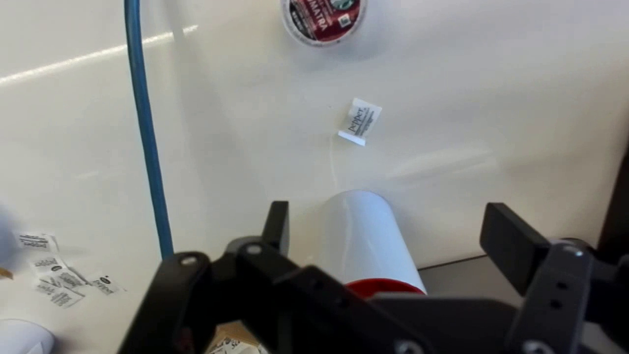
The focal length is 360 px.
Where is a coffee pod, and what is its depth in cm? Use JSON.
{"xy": [324, 16], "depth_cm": 20.8}
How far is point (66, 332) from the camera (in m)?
0.464
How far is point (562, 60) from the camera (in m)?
0.272
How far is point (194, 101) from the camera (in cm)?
28.6
